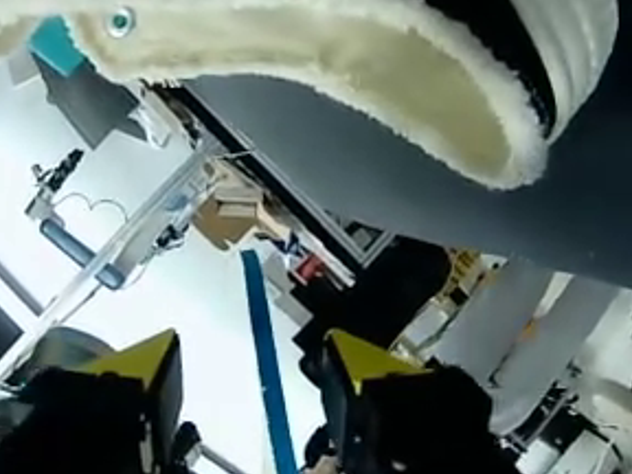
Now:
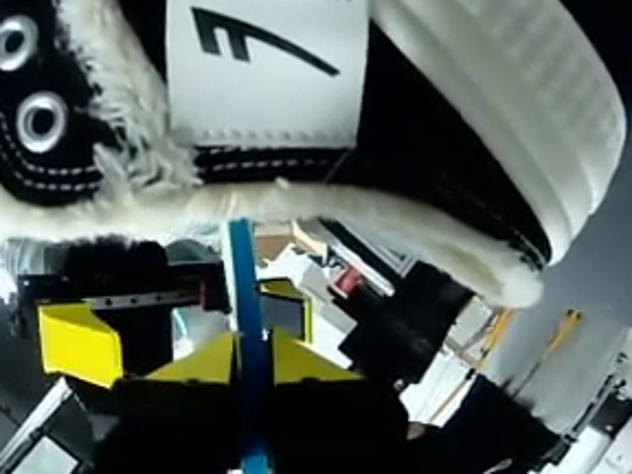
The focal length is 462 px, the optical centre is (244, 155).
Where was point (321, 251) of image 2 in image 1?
[284, 235]
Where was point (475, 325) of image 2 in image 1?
[430, 329]
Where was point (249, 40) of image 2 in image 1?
out of view
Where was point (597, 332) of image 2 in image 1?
[556, 341]
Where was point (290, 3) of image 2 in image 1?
out of view
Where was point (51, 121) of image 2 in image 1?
out of view
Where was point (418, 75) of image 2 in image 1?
out of view
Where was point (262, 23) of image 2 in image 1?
out of view
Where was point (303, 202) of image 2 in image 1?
out of view
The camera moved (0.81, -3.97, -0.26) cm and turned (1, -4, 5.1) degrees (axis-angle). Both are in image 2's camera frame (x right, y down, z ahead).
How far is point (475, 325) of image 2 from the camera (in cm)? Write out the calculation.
Match in image 1: (430, 329)
Lens distortion: too large to triangulate
Estimated depth ~ 296.3 cm
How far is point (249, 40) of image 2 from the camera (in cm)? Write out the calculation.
Match in image 1: out of view, so can't triangulate
Estimated depth ~ 7.9 cm
